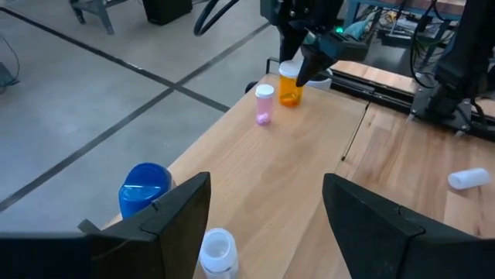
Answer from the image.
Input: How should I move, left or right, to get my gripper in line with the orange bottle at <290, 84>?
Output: Right.
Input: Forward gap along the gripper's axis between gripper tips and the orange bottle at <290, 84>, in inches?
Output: 12.6 in.
